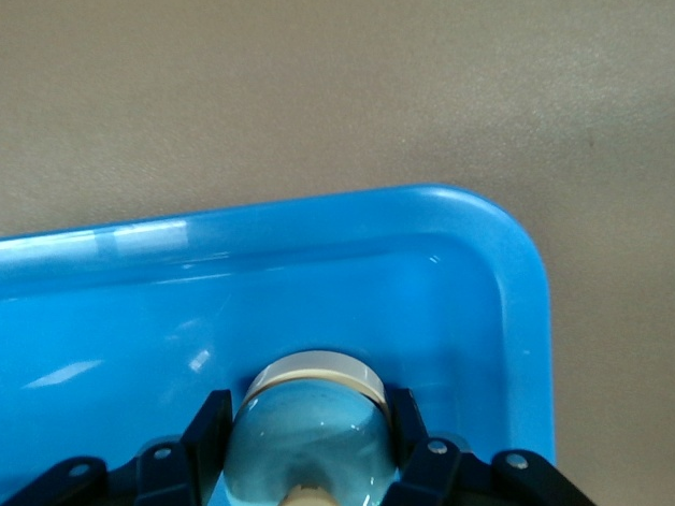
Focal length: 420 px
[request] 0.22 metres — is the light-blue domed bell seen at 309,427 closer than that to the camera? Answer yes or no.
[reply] Yes
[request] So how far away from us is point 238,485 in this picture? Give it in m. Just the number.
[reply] 0.127
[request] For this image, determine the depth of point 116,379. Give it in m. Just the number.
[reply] 0.165
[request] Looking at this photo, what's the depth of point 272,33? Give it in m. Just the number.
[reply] 0.143
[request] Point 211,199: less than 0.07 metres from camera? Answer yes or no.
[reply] No
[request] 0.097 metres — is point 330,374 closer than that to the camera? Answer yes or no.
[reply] No
